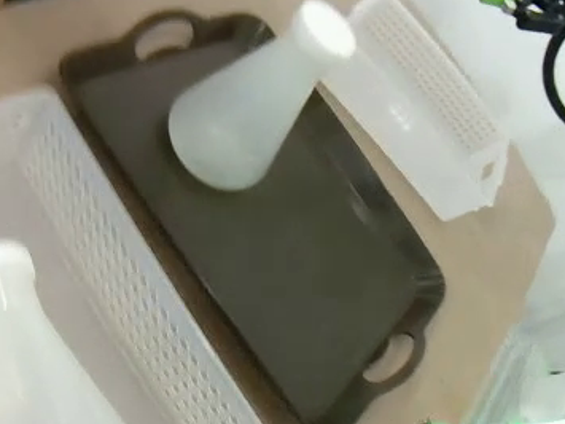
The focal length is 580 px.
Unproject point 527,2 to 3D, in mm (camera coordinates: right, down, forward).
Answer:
(287, -249, 607)

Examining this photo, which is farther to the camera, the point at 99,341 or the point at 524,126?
the point at 524,126

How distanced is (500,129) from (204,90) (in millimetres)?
531

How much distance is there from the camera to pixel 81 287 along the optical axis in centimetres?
39.5

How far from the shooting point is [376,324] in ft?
1.868

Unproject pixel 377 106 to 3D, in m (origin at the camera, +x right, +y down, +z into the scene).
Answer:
(0.117, -0.130, 0.692)

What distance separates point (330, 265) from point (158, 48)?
0.272 m

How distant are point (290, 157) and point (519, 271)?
1.464 ft

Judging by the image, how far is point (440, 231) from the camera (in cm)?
72.9

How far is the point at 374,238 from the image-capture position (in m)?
0.627

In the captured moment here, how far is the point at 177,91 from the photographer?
21.20 inches

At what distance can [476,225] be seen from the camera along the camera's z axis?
31.47 inches

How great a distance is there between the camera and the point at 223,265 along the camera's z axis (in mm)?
483

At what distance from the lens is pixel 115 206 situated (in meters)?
0.354

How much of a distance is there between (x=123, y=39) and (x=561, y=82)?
51.61 inches

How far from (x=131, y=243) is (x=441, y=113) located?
0.621 meters

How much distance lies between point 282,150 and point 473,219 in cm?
35.2

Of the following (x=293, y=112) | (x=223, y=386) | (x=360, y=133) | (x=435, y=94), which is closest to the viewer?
(x=223, y=386)

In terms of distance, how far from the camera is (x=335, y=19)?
0.430 m

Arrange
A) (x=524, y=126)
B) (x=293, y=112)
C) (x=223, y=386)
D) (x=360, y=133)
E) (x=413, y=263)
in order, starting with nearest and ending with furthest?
(x=223, y=386)
(x=293, y=112)
(x=413, y=263)
(x=360, y=133)
(x=524, y=126)

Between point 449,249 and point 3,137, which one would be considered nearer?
point 3,137

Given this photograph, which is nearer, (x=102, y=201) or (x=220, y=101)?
(x=102, y=201)

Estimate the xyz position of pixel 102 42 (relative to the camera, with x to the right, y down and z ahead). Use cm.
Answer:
(-15.4, -15.2, 47.5)
